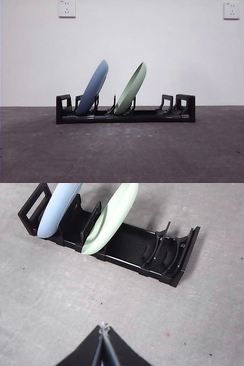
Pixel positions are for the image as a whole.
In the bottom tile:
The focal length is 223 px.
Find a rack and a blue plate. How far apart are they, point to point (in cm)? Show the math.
Rack: pixel (141, 243), depth ≈ 56.1 cm
Blue plate: pixel (59, 203), depth ≈ 43.4 cm
Difference in the image plane ≈ 18.6 cm
Depth difference = 56.1 - 43.4 = 12.7 cm
Straight-line distance = √(difference in the image plane² + depth difference²) = √(18.6² + 12.7²) = 22.5 cm
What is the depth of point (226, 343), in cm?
46.5
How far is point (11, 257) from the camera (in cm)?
57.7
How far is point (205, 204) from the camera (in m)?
0.603
